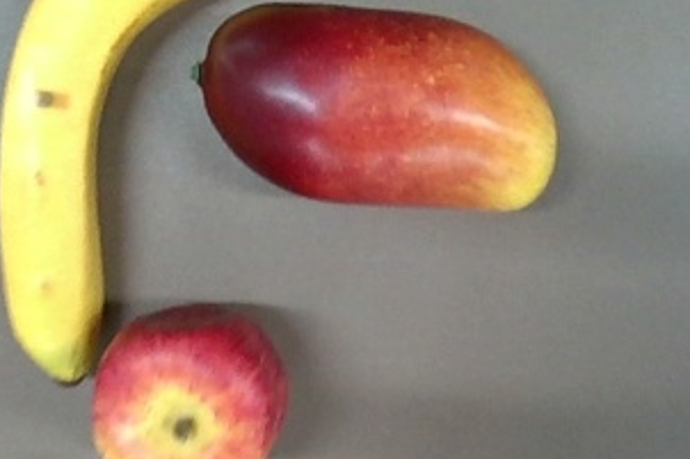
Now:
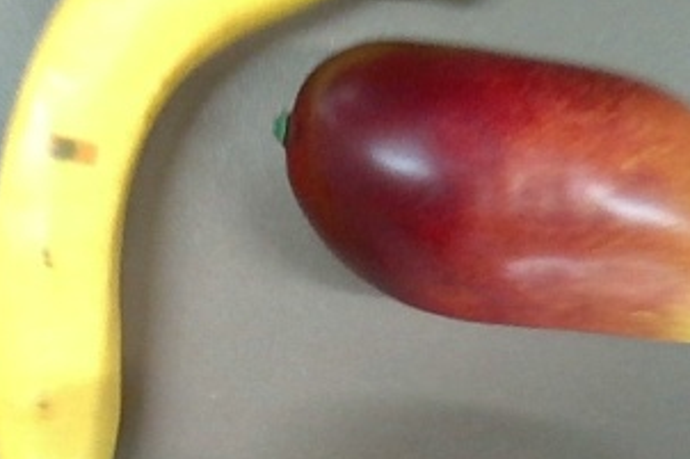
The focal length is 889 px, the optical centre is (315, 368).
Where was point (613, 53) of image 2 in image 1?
[444, 1]
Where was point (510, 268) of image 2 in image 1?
[357, 159]
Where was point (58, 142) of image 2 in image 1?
[40, 95]
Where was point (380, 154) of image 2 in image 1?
[260, 85]
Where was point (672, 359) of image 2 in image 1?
[512, 230]
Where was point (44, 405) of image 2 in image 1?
[46, 286]
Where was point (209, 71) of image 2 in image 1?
[149, 37]
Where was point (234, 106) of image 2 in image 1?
[170, 62]
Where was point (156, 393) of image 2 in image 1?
[130, 282]
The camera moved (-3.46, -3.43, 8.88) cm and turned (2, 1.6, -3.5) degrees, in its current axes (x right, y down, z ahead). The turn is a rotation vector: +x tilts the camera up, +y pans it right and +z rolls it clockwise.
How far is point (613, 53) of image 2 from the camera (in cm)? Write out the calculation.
Same point in image 1: (444, 1)
Lens distortion: small
Without the rotation = (444, 1) rotated by (-2, -1.6, 3.5) degrees = (438, 46)
Disparity in x = 438 − 613 = -175 px
Pixels from centre = 438 − 315 = 123 px
Depth = (focal length × move right − pixels from centre × move ahead) ÷ disparity = (889 × (-3.46) − 123 × 8.88) ÷ (-175) = (-3075.94 − 1092.24) ÷ (-175) = -4168.18 ÷ (-175) = 23.8 cm
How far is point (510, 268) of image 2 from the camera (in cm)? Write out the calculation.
Same point in image 1: (357, 159)
Lens distortion: small
Without the rotation = (357, 159) rotated by (-2, -1.6, 3.5) degrees = (344, 194)
Disparity in x = 344 − 510 = -166 px
Pixels from centre = 344 − 315 = 29 px
Depth = (focal length × move right − pixels from centre × move ahead) ÷ disparity = (889 × (-3.46) − 29 × 8.88) ÷ (-166) = (-3075.94 − 257.52) ÷ (-166) = -3333.46 ÷ (-166) = 20.1 cm
